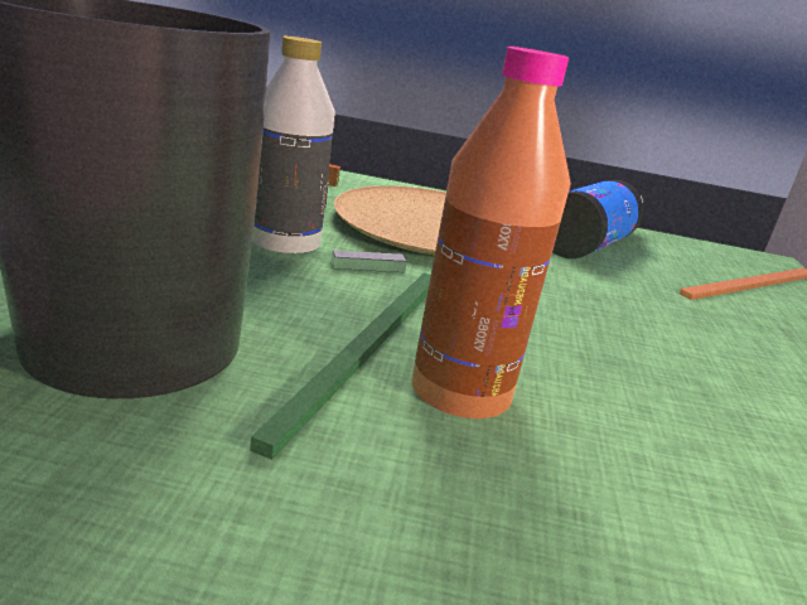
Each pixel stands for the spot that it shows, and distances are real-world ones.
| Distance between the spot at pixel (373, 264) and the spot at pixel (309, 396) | 0.207 m |
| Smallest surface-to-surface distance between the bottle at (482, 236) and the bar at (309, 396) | 0.031 m |
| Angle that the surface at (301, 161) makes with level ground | 90 degrees |
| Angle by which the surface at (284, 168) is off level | 90 degrees |
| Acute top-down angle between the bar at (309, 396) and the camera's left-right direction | 69 degrees |
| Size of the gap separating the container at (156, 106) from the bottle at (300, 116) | 0.112 m |
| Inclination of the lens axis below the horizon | 25 degrees |
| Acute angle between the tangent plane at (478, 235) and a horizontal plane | 90 degrees |
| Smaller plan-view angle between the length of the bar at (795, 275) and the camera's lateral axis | 32 degrees |
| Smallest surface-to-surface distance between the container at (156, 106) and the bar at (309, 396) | 0.051 m |
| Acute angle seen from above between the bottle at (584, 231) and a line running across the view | 51 degrees |
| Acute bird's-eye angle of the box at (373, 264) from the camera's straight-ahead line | 73 degrees |
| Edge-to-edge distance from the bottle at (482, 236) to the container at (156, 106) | 0.101 m |
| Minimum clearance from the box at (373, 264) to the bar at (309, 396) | 0.020 m |
